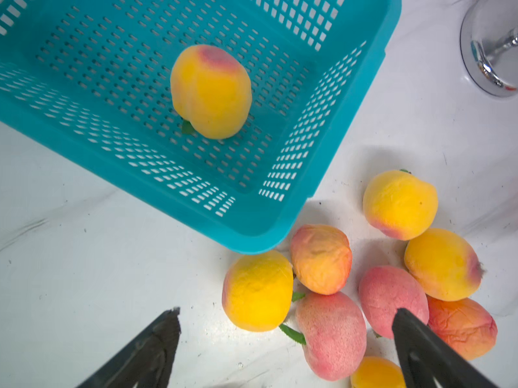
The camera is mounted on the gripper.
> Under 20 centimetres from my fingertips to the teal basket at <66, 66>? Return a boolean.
False
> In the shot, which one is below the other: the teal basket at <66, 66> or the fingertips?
The fingertips
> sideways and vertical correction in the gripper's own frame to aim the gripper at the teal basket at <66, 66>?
22.6 centimetres to the left, 9.7 centimetres up
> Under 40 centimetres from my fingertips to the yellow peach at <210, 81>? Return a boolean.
True
